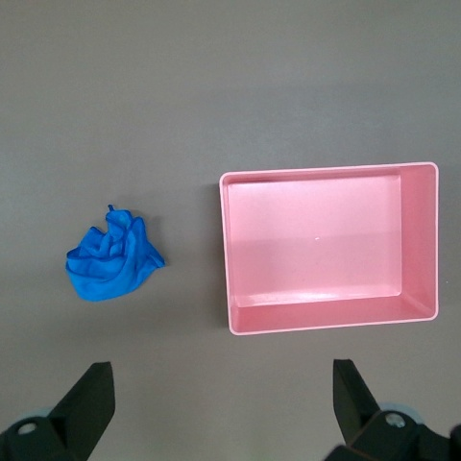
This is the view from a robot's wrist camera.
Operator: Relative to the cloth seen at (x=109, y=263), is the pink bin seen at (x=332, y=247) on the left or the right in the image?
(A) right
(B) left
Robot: A
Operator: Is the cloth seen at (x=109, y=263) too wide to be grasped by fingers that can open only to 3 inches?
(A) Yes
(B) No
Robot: A
